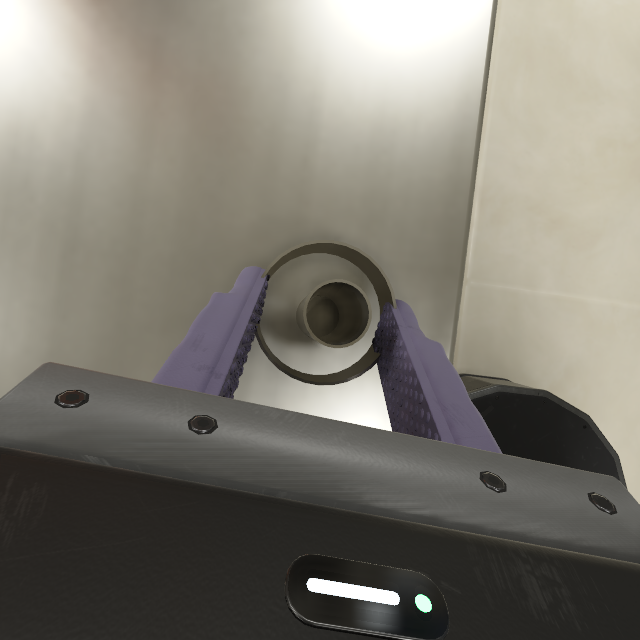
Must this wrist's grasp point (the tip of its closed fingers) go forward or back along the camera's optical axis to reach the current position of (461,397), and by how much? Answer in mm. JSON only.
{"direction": "back", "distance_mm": 68}

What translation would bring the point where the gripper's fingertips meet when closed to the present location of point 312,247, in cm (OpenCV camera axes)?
(-0.4, -2.6, -0.8)

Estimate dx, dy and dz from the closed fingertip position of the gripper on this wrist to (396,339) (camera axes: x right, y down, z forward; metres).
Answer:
(0.027, 0.013, -0.032)

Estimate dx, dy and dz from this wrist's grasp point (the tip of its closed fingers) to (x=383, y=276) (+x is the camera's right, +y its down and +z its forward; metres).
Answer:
(0.025, -0.013, -0.014)

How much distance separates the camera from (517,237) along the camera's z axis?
1.17 metres

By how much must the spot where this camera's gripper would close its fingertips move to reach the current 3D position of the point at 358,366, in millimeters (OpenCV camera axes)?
(16, 26, -2)

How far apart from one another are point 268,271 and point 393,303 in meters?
0.05

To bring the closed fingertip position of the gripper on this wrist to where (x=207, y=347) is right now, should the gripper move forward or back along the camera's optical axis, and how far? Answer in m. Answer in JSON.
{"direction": "back", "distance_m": 0.077}

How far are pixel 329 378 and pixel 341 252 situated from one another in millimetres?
56

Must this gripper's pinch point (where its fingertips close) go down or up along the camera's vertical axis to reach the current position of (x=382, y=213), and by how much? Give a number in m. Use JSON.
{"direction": "up", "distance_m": 0.052}

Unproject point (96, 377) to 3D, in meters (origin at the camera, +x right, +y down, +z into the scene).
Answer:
(-0.039, 0.010, 0.071)

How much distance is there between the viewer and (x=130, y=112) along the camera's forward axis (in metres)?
0.21

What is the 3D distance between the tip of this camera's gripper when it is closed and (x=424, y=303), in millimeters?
67

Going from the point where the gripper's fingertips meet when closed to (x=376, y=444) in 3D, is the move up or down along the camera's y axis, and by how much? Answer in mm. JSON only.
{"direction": "down", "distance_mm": 27}

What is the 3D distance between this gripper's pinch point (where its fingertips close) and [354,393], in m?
0.06

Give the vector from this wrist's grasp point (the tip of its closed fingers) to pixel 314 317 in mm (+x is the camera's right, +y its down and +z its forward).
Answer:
(-4, 4, 32)

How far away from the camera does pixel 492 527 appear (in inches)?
2.44

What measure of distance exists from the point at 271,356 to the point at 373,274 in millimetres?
58

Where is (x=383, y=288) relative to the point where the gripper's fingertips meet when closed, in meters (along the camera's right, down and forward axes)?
(0.027, -0.008, -0.005)

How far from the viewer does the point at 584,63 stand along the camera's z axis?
3.917ft
